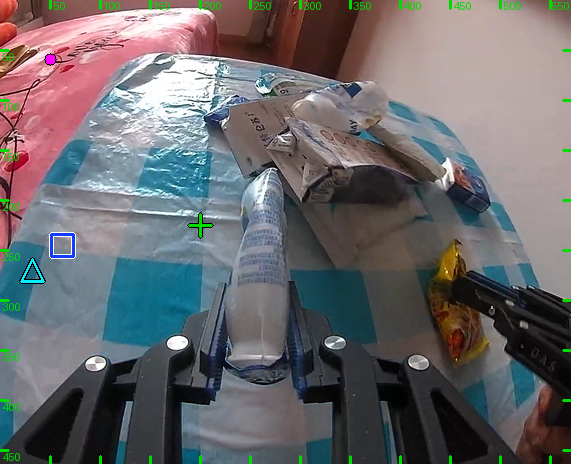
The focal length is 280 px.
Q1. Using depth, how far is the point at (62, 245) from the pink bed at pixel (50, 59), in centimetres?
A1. 89 cm

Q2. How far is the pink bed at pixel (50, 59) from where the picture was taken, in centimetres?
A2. 50 cm

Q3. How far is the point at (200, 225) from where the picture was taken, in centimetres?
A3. 18 cm

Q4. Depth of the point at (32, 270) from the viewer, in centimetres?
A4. 12 cm

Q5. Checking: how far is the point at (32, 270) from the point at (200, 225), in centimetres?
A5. 12 cm

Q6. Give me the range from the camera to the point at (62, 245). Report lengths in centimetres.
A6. 14 cm

